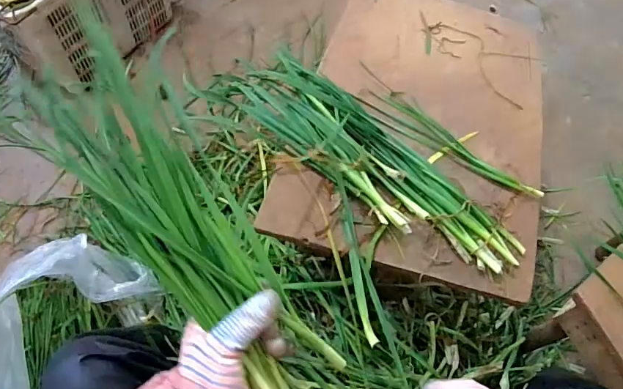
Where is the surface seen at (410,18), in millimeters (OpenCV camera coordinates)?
(165, -306, 720)

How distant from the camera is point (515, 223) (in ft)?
1.744

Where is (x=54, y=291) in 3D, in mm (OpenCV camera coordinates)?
(-472, 160, 718)

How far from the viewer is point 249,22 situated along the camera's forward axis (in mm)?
1237

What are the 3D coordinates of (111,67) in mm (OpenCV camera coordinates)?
(-526, -357, 1093)

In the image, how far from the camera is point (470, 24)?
2.365 ft

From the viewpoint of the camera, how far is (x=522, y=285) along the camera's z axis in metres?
0.489

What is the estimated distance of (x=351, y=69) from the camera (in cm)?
64.9

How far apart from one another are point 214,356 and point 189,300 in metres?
0.047

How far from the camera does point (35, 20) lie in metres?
0.859

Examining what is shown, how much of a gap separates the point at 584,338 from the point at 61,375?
1.987ft

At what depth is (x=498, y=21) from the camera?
0.748 m

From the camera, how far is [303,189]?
555 millimetres

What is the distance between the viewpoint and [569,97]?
1124 millimetres
